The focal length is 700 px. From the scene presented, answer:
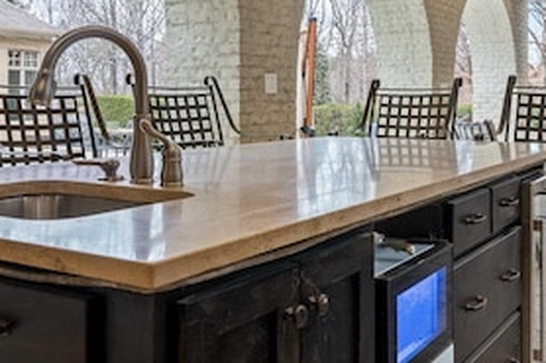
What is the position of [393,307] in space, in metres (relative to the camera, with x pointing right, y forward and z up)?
(0.24, 1.41, -0.25)

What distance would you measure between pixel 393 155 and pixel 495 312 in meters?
0.56

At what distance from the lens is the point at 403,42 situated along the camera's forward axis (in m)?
6.98

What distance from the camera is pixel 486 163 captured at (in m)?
1.97

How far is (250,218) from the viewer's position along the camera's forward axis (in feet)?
3.77

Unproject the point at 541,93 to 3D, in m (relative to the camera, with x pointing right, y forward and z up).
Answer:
(1.47, 3.72, 0.48)

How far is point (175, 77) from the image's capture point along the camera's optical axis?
15.8 feet

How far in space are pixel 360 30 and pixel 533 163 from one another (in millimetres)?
10775

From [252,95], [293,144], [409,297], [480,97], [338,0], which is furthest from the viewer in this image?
[338,0]

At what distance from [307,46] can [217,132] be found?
310cm

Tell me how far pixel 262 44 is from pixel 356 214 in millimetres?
3551

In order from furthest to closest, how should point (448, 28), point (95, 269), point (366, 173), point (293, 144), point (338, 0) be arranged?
point (338, 0) → point (448, 28) → point (293, 144) → point (366, 173) → point (95, 269)

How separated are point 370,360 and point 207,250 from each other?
0.55m

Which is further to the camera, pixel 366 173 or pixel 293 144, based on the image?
pixel 293 144

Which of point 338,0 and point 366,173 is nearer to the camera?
point 366,173

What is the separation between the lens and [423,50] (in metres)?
6.91

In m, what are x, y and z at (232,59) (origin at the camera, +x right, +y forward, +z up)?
(-0.25, 4.51, 0.79)

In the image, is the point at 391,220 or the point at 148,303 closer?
the point at 148,303

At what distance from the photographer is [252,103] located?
4663 mm

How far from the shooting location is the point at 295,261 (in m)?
1.14

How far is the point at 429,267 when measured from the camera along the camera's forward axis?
1561mm

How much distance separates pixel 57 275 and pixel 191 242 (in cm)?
18

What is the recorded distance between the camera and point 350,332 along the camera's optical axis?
130 centimetres
